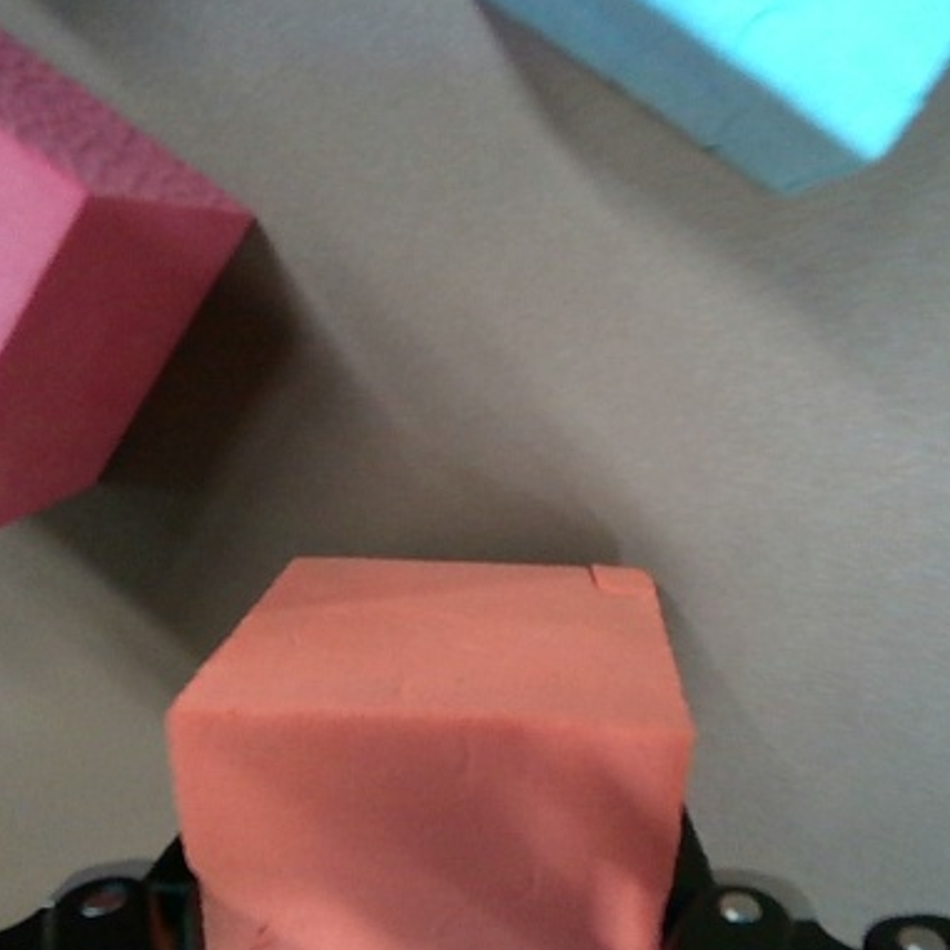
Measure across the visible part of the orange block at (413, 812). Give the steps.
Real size ≈ 6.0 cm
Opposite edges: (180, 812), (679, 812)
Size in pixels = 679 − 180 = 499 px
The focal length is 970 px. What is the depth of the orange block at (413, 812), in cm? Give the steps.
Distance from the camera = focal length × real size ÷ size in pixels = 970 × 6.0 ÷ 499 = 11.7 cm
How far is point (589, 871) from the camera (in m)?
0.114
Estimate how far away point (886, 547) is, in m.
0.171
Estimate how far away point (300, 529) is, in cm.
17.8
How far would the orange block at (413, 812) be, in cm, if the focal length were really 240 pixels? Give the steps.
Distance from the camera = focal length × real size ÷ size in pixels = 240 × 6.0 ÷ 499 = 2.9 cm
